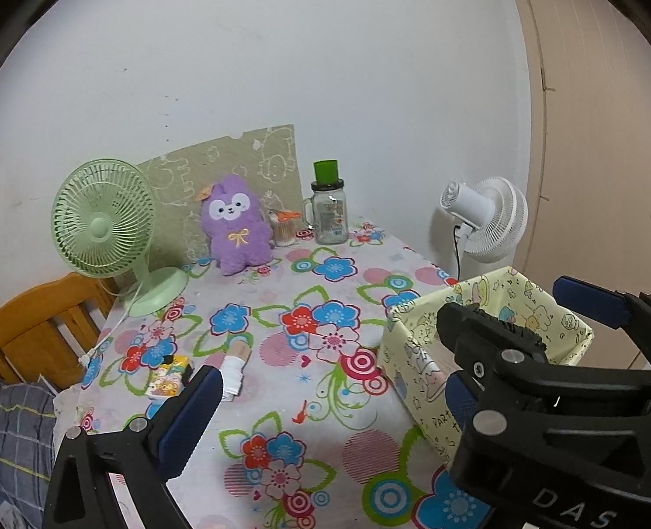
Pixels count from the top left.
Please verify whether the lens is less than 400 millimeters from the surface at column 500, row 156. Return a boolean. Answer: false
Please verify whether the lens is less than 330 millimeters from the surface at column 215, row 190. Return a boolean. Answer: false
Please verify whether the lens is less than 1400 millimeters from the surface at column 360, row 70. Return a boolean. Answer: true
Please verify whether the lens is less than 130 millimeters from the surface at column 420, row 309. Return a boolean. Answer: false
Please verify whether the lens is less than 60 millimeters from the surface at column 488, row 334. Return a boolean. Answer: false
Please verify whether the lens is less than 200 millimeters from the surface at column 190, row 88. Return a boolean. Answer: false
